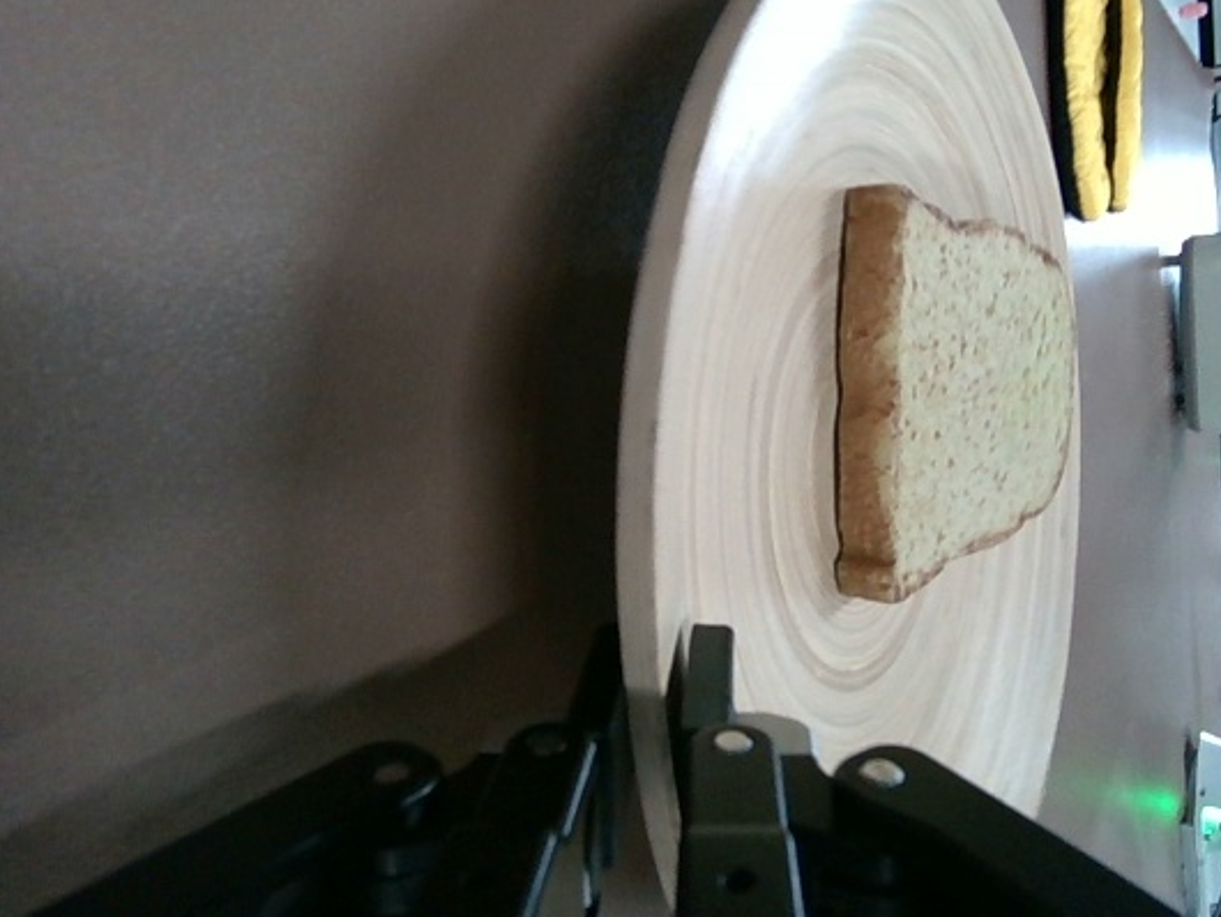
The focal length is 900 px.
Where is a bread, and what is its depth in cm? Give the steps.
Position in the image: (957, 365)
Endpoints: (953, 557), (959, 223)
Span in the image = √((959 - 953)² + (557 - 223)²) = 334 px
Actual span ≈ 10.4 cm
Distance = focal length · actual span / span in the image = 900 · 10.4 / 334 = 28.0 cm
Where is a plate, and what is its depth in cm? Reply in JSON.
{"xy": [860, 63], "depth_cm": 24.3}
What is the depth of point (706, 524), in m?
0.197
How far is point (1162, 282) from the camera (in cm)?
101.8
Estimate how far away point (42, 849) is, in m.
0.109
